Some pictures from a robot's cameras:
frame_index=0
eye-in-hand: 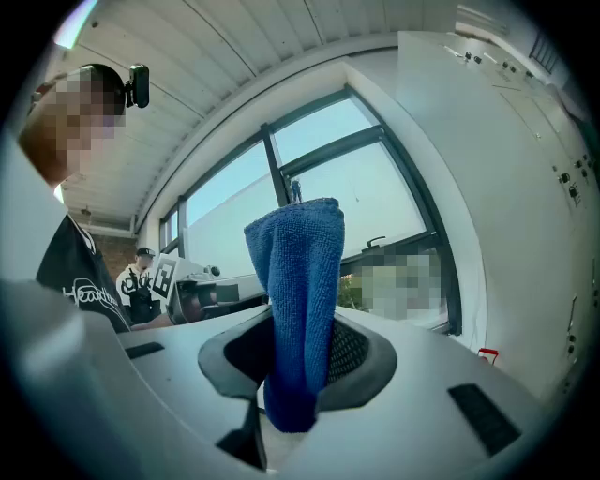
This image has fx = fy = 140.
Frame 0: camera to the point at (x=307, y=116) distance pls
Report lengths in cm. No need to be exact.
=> Around 106cm.
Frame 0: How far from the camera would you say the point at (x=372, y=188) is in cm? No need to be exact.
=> Around 85cm.
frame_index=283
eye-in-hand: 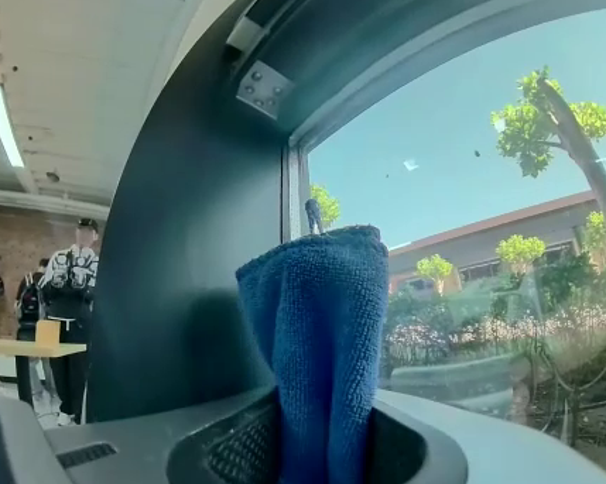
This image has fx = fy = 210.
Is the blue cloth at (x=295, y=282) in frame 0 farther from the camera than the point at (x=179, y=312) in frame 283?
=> No.
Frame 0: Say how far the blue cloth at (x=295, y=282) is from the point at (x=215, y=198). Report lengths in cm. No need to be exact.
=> Around 170cm.
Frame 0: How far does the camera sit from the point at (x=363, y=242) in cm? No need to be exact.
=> Around 86cm.
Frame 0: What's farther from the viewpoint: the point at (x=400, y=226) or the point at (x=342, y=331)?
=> The point at (x=400, y=226).
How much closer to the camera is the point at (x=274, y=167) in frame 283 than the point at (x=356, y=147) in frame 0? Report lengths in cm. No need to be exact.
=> 69cm.
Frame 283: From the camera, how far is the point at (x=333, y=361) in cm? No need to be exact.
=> Around 7cm.
